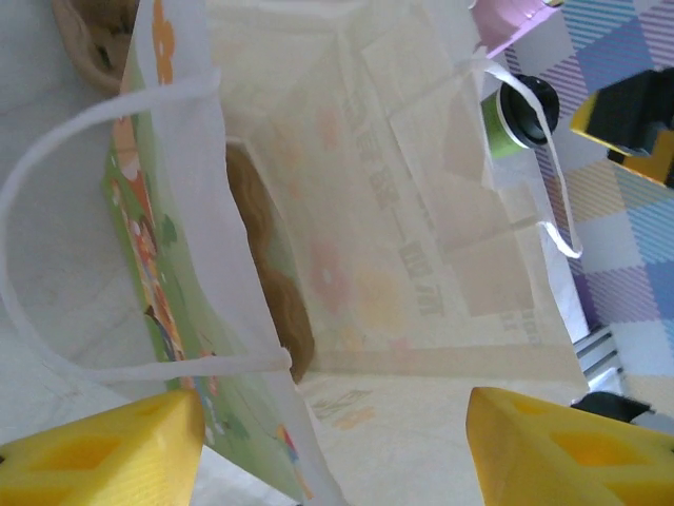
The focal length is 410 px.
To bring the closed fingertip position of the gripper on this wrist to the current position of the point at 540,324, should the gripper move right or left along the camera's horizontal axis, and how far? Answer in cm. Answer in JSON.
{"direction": "right", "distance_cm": 9.3}

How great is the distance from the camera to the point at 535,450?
0.064 metres

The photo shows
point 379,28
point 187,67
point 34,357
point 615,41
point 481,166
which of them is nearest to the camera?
point 187,67

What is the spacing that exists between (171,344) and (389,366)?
15.8 centimetres

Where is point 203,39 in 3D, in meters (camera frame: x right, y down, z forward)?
(-0.034, -0.058, 0.110)

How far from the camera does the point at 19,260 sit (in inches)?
11.57

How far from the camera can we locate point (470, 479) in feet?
0.484

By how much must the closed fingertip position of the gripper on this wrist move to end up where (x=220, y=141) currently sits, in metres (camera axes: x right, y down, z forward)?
(-0.029, -0.064, 0.012)

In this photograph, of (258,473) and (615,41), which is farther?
(615,41)

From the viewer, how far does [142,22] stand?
14.4 centimetres

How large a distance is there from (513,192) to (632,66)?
1.990 ft

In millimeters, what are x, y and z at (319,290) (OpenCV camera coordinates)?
(-9, 29, 329)

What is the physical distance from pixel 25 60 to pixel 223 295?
32.8 cm

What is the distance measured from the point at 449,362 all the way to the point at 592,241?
59.2cm

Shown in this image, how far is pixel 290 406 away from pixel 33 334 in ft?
0.874

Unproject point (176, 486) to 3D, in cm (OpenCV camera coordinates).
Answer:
(-3.0, 4.4, 7.8)

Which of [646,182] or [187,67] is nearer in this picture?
[187,67]

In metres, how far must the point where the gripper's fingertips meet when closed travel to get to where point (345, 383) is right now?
0.216

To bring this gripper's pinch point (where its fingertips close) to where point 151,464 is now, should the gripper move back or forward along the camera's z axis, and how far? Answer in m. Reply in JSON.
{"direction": "back", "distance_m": 0.024}

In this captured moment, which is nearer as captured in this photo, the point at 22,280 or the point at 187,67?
the point at 187,67

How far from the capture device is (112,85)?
0.979 feet

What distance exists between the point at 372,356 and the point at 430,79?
0.594 ft

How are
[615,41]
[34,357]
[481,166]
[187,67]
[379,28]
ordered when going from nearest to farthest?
[187,67], [481,166], [379,28], [34,357], [615,41]

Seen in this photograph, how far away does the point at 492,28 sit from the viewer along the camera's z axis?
494 mm

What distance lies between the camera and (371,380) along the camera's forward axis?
287mm

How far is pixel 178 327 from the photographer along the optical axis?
247 millimetres

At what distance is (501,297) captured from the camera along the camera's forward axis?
0.649ft
